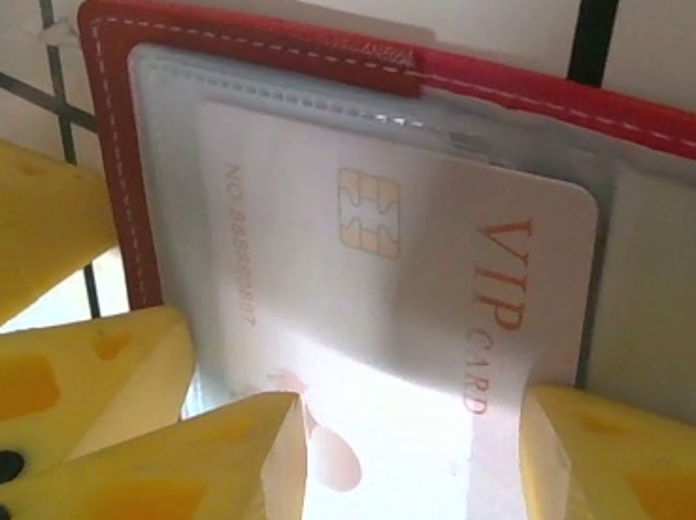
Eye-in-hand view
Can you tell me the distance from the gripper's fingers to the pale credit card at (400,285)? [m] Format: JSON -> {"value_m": 0.018}
